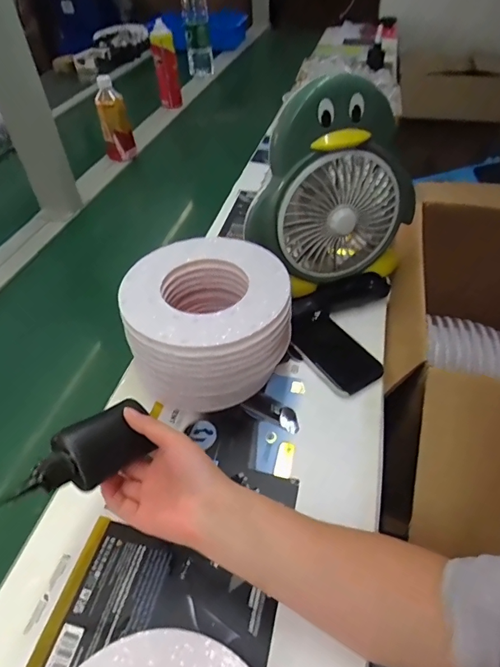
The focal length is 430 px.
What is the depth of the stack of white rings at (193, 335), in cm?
54.6
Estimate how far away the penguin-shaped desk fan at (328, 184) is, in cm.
62.7
